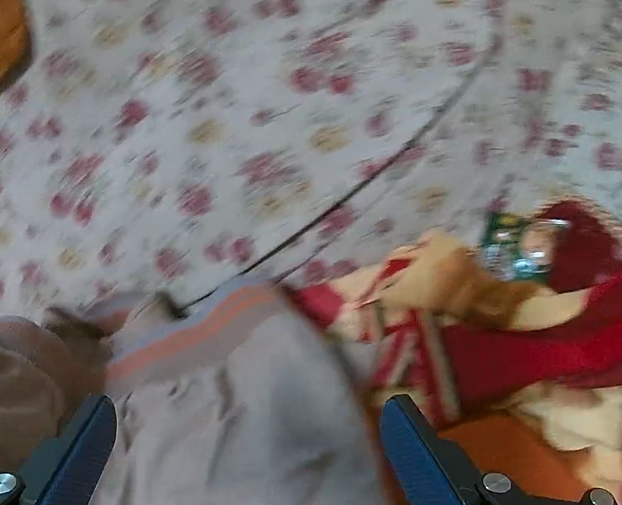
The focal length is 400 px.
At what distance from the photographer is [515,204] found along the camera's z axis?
0.323 metres

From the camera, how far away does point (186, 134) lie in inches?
12.91

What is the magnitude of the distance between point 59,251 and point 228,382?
231mm

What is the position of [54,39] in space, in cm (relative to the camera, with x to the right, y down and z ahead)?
(-23.1, -21.5, 29.0)

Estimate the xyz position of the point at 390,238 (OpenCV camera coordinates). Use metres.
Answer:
(0.068, -0.013, 0.343)

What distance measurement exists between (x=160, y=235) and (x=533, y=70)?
1.225 ft

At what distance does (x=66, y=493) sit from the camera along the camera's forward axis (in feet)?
0.210

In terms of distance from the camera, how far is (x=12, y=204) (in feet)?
1.099

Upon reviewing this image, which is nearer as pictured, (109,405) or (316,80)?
(109,405)

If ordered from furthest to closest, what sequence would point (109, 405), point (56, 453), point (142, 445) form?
point (142, 445) > point (109, 405) > point (56, 453)

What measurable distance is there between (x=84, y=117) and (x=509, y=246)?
0.388 metres

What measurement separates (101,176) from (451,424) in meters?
0.349

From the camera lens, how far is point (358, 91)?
0.317m

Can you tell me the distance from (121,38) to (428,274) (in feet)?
1.093

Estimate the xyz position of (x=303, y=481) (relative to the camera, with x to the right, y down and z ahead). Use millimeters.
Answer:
(0, 114, 179)

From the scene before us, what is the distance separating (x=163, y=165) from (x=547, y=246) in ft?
1.055

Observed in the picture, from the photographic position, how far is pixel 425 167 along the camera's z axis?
323mm

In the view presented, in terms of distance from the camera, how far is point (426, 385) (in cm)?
24.3

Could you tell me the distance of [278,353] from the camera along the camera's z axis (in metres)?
0.250

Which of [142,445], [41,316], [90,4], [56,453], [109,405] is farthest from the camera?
[41,316]

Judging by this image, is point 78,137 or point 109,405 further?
point 78,137

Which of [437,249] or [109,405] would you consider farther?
[437,249]

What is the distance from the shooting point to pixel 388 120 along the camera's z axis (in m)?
0.315
